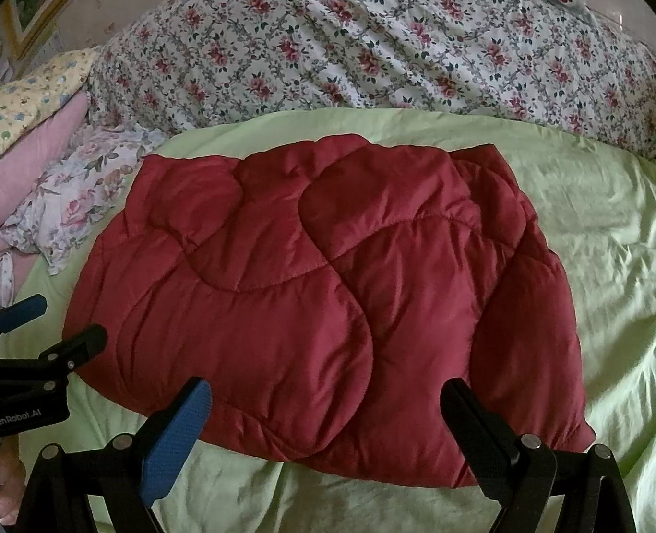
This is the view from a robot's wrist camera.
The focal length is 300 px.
Prompt: Compute the depth of the point at (x=127, y=345) in camera coordinates. Give it in centimetres.
Response: 18.7 centimeters

Prompt: I want to know how far the point at (x=203, y=94) is from the point at (x=122, y=241). Give it in centimetres.
Response: 42.0 centimeters

Prompt: Next: the point at (x=203, y=94) or the point at (x=122, y=241), which is closer to the camera?
Response: the point at (x=122, y=241)

Prompt: Next: the point at (x=410, y=264) or the point at (x=322, y=65), which is closer to the camera?
Response: the point at (x=410, y=264)

Prompt: For the point at (x=95, y=184) and the point at (x=573, y=307), whose distance to the camera is larger?
Response: the point at (x=95, y=184)

Prompt: Could you work out the distance between the point at (x=95, y=184) and the point at (x=410, y=264) in centimetres?
Response: 68.2 centimeters

Prompt: The point at (x=322, y=65) and the point at (x=127, y=345): distance in centimetres?
Response: 52.4 centimeters

